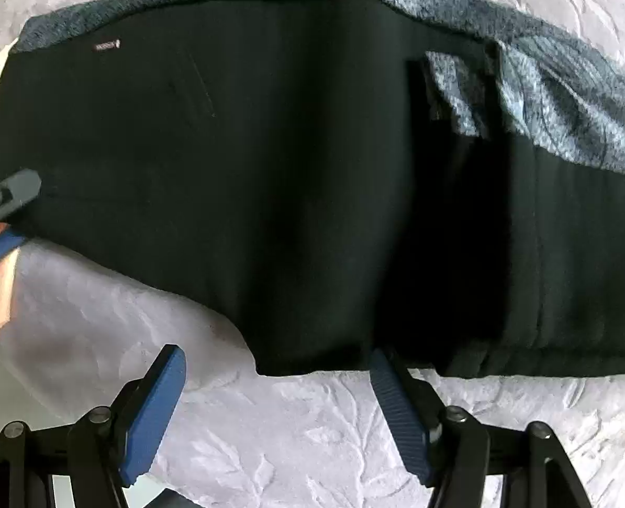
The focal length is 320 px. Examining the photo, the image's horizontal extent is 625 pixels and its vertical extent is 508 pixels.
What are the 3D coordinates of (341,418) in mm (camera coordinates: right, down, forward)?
(16, 85, 152)

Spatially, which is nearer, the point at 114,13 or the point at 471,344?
the point at 471,344

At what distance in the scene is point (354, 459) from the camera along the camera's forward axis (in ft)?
0.50

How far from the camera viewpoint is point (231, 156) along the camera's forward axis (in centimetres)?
14.6

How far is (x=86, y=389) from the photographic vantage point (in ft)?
0.60

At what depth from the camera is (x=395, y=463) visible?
0.486 ft

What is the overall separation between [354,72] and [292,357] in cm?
12.9

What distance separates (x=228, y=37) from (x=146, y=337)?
0.582ft

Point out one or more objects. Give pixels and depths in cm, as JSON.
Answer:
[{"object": "bedspread", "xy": [311, 434], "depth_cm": 15.4}, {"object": "black pants", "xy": [259, 183], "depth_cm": 14.5}]

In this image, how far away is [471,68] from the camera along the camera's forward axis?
0.394 feet

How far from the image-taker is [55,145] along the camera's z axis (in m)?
0.16

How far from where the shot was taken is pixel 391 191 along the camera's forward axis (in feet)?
0.42

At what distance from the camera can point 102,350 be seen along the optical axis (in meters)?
0.18

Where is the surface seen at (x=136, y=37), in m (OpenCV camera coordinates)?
(-0.101, -0.134, 0.142)

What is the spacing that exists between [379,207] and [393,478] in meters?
0.15

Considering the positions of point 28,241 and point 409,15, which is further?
point 28,241

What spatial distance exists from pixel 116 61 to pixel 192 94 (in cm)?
6.8
